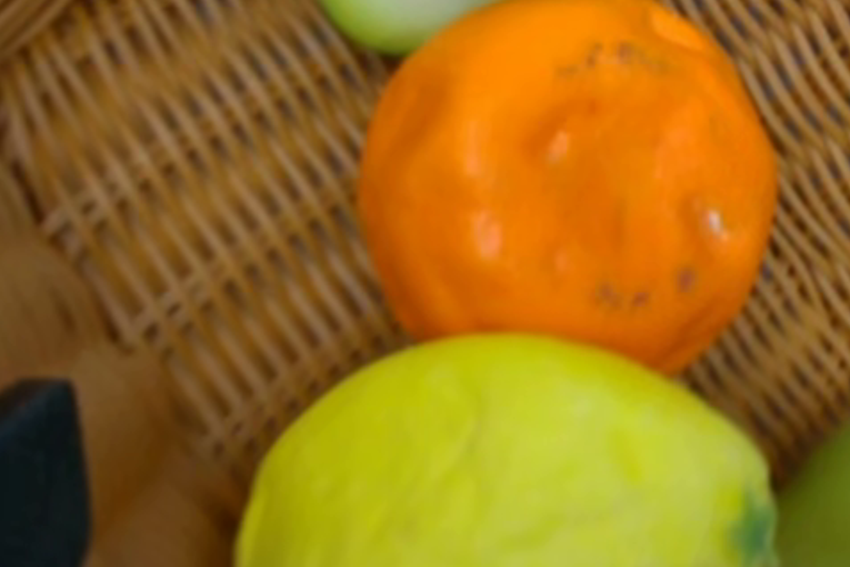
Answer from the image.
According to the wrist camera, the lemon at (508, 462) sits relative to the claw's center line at 2 centimeters down.
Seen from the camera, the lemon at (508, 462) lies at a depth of 15 centimeters.
